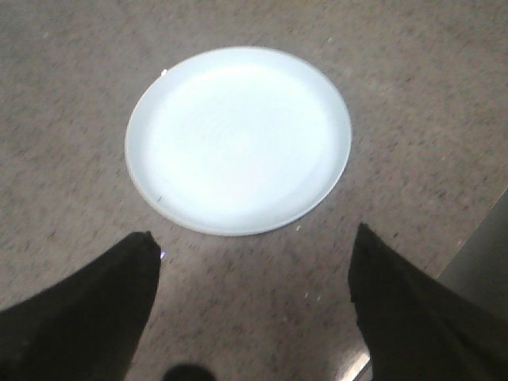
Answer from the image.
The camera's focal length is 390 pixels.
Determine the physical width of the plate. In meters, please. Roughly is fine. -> 0.18
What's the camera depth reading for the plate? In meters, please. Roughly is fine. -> 0.34
